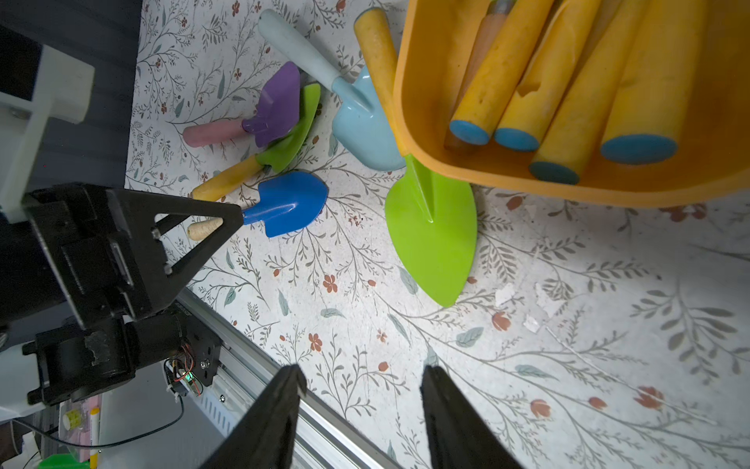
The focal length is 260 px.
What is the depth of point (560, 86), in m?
0.143
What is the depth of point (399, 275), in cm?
23.4
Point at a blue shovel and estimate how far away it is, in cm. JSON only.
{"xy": [293, 194], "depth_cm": 28.3}
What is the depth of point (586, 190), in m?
0.116
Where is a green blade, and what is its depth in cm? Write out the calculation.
Pixel: (279, 153)
Edge pixels: (269, 165), (320, 90)
Size in the image = √((320 - 269)² + (165 - 90)²) = 91 px
Real size ≈ 9.6 cm
Depth = focal length × real size / size in the image = 260 × 9.6 / 91 = 27.4 cm
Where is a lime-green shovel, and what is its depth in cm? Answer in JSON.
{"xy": [431, 207], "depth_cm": 21.6}
